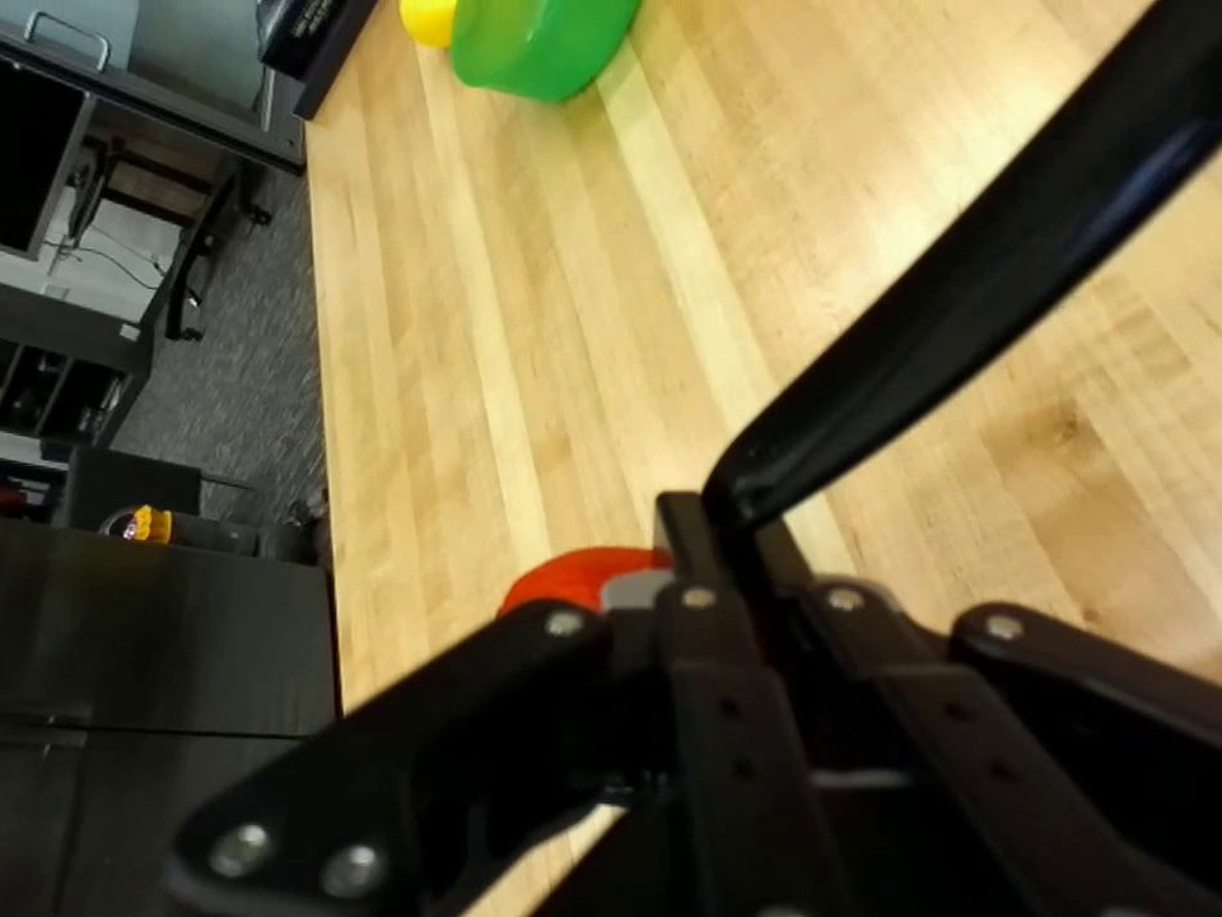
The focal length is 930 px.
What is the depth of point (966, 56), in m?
0.30
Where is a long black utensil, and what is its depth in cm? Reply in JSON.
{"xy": [1012, 268], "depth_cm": 9.6}
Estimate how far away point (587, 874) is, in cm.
8.3
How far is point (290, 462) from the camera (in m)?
3.38
